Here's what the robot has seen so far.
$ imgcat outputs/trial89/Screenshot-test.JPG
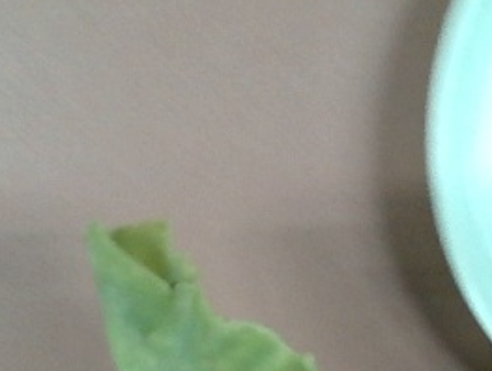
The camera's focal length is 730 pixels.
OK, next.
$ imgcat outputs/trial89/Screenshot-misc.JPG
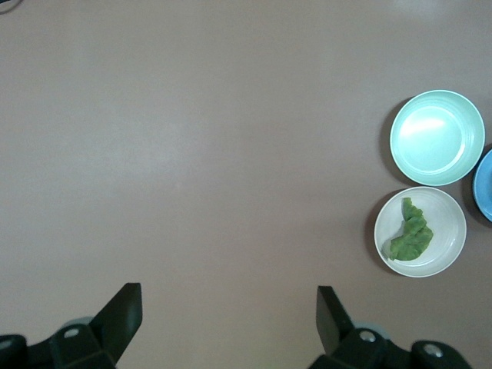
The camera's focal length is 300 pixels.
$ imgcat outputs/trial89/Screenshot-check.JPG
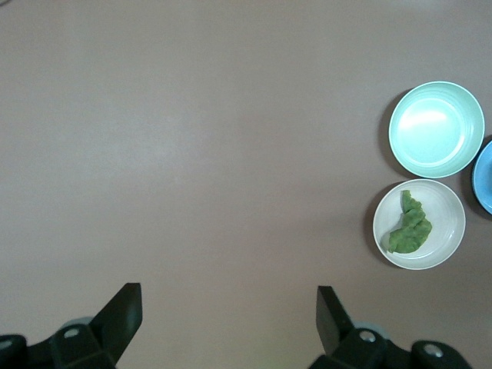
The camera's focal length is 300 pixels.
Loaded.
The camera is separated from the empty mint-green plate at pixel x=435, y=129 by 632mm.
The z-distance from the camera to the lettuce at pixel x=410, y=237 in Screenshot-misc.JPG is 638mm.
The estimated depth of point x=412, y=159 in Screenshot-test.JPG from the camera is 231mm.
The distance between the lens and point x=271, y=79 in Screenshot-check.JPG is 625mm.
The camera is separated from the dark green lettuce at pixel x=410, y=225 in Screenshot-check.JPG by 634mm.
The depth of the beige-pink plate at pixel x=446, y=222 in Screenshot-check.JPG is 647mm.
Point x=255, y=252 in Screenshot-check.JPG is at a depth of 659mm.
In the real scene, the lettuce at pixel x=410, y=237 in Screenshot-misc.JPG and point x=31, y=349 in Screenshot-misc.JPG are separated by 683mm, point to point.
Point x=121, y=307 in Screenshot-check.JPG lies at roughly 129mm from the camera.
